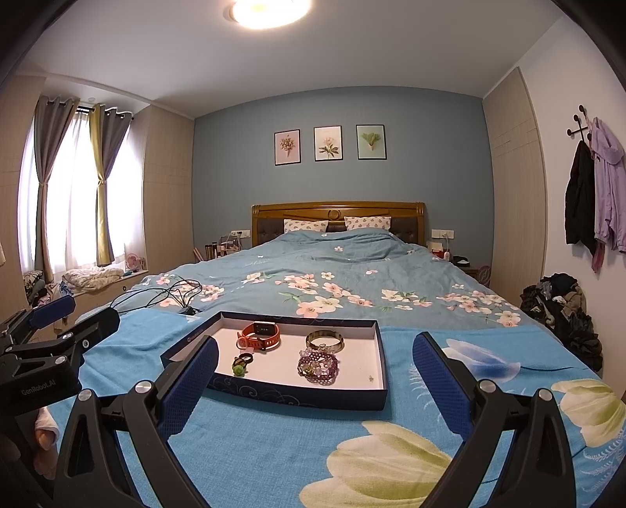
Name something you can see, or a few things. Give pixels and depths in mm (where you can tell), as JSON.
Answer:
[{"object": "box", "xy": [297, 395], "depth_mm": 237}, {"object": "bangle", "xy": [324, 339]}, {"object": "matt rubbery-looking watch", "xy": [258, 335]}, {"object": "towel", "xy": [273, 449], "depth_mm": 179}]

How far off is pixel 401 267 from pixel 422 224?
3.662 feet

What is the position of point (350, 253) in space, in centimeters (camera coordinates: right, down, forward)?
(26.8, -12.7, 175.2)

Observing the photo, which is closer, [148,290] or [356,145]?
[148,290]

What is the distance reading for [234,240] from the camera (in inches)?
106.53

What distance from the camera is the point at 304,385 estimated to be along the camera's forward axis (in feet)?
0.91

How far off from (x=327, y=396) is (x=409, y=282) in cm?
93.0

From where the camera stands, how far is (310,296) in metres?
0.74

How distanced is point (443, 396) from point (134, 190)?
9.534ft

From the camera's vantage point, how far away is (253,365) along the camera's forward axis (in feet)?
1.05

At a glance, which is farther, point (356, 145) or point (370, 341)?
point (356, 145)

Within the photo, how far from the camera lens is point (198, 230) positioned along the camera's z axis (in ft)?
9.28

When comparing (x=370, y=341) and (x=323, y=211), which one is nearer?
(x=370, y=341)

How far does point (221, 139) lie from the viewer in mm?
2501

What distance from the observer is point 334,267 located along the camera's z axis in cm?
120.9

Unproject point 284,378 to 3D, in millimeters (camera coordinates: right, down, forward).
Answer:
(-39, 142, 294)

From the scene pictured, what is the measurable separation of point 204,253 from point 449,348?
3044 millimetres

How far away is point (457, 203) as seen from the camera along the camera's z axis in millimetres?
2098
